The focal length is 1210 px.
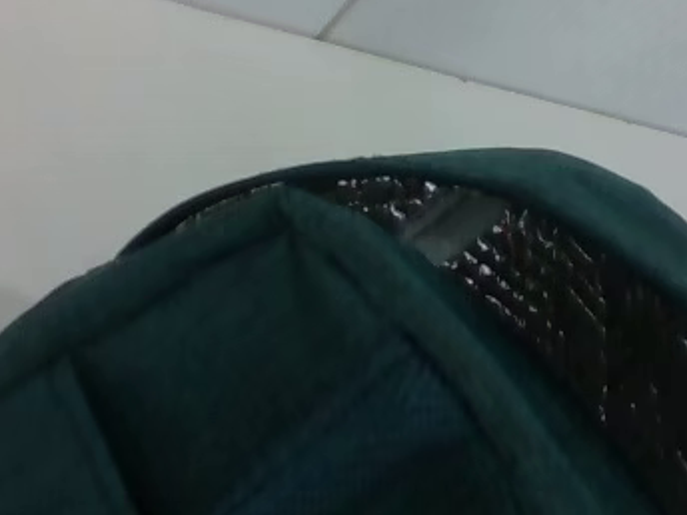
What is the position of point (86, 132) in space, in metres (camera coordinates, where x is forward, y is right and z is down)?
(0.415, -0.087, -0.042)

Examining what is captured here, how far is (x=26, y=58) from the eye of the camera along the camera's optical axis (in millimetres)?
416

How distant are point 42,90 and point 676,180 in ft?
1.294

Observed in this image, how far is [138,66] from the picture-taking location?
45.1cm

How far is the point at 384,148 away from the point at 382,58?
5.6cm

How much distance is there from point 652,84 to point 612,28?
7.0cm

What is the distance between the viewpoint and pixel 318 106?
1.672 ft

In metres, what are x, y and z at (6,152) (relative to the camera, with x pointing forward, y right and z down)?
(0.387, -0.106, -0.033)

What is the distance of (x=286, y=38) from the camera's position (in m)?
0.520

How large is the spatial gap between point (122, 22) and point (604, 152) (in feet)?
0.958

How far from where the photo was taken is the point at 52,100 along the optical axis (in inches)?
16.26

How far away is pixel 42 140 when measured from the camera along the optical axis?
0.400 metres

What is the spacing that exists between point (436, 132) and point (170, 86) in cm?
14.6

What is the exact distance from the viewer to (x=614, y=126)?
2.207 ft

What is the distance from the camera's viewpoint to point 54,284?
368 mm

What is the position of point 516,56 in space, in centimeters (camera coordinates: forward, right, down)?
(59.2, 8.2, -9.6)

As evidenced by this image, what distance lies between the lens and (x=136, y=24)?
46.4cm

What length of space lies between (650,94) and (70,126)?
0.359 m
